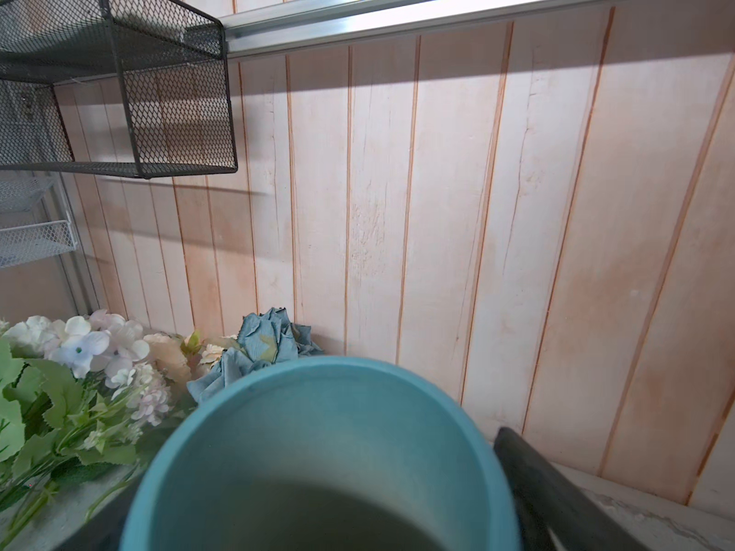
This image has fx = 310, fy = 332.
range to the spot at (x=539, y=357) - 32.0 cm
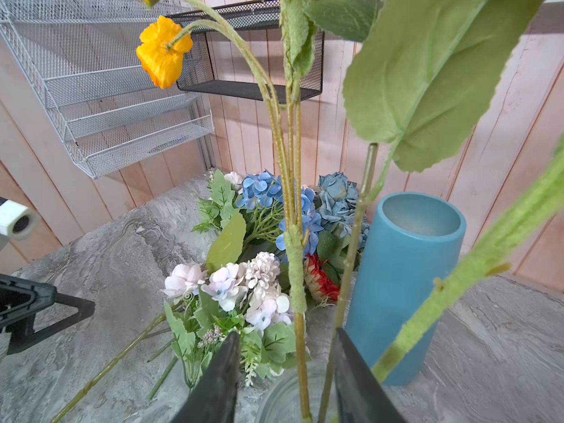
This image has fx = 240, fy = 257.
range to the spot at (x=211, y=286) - 29.3 cm
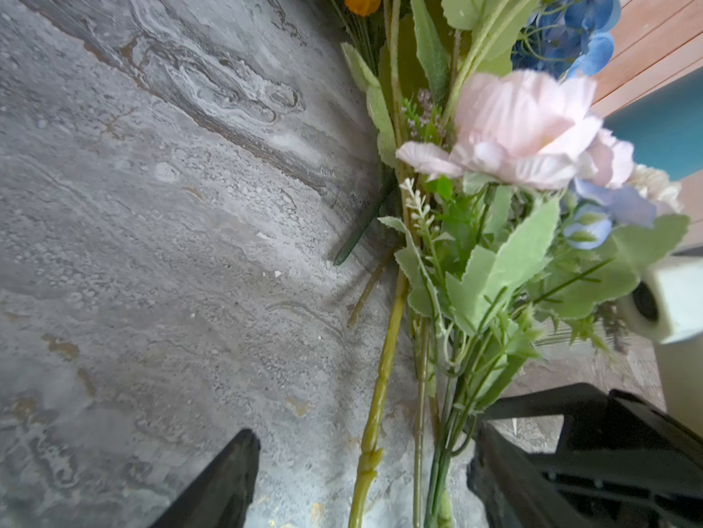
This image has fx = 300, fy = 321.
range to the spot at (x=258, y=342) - 15.2 cm
